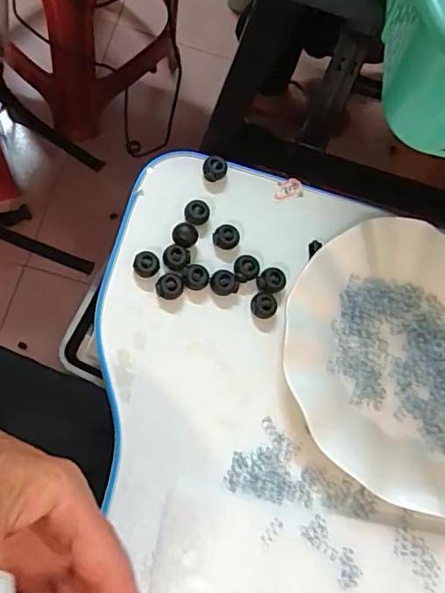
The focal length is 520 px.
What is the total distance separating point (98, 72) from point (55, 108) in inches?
5.80

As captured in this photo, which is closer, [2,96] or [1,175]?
[1,175]

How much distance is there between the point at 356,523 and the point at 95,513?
0.579ft

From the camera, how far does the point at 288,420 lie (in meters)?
0.359

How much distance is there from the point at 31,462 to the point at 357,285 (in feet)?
0.795

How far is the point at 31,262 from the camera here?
3.249ft

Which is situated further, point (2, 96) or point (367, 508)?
point (2, 96)

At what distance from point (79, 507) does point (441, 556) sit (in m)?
0.235

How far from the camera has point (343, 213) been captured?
1.298ft

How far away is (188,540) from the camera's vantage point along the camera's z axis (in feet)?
1.079

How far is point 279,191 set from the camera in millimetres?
395

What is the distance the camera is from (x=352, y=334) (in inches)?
14.72

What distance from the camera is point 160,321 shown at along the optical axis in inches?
13.94

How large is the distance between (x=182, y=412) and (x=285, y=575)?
0.109 m

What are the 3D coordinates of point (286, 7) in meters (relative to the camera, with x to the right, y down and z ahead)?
(0.042, -0.198, 0.345)

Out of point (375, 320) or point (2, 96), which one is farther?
point (2, 96)

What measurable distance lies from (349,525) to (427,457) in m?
0.066

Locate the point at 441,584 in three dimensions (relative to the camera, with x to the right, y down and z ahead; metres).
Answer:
(0.129, 0.172, 0.350)

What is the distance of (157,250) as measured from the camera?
0.358 m

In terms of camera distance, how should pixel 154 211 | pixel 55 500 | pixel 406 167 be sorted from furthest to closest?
pixel 406 167 > pixel 154 211 > pixel 55 500

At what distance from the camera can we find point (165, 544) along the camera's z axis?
328mm

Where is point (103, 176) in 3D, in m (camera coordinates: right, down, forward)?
(-0.250, -0.253, 1.046)

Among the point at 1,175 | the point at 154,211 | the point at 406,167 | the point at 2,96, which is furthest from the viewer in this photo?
the point at 2,96
